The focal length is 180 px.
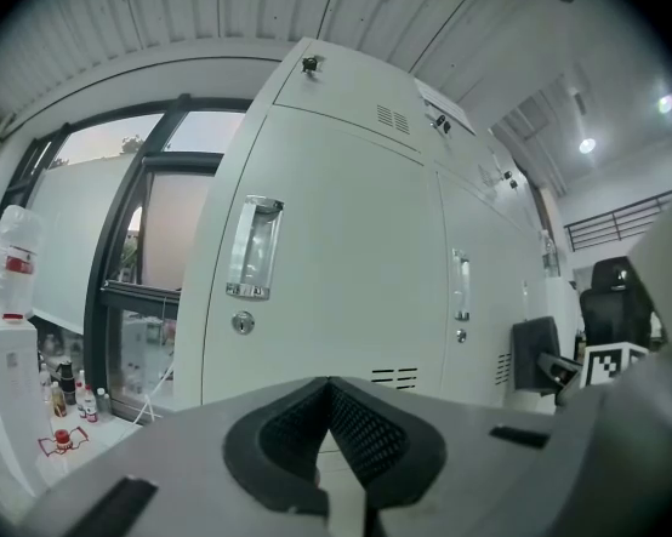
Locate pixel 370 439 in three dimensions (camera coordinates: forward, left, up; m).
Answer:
(0.060, -0.016, -0.074)

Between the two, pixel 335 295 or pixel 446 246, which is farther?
pixel 446 246

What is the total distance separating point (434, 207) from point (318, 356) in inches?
10.86

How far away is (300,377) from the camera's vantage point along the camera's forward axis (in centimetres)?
15.9

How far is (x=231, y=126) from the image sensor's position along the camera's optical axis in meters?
1.060

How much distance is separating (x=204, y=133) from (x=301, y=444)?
5.567ft

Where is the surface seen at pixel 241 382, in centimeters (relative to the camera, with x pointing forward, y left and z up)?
(14.0, 8.8, -10.7)

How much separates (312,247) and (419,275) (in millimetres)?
143

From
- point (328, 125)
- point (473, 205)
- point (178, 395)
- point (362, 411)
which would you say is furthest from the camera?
point (473, 205)

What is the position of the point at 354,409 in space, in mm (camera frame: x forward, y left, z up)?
(74, -10, -68)

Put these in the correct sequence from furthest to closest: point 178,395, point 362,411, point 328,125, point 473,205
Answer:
point 473,205 → point 328,125 → point 178,395 → point 362,411

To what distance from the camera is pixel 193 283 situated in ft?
0.478

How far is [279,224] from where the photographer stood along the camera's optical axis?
186mm

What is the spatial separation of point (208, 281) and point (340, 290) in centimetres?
13.3

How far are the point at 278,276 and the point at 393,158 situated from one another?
25.5 cm

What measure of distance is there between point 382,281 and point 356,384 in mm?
136

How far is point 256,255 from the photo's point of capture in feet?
0.563

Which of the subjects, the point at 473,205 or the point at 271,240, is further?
the point at 473,205

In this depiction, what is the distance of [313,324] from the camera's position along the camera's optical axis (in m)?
0.175

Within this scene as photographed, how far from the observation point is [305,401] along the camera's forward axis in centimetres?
7.5

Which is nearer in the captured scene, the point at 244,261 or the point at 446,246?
the point at 244,261

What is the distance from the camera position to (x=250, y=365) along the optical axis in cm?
14.7

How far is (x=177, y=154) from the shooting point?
79.2cm
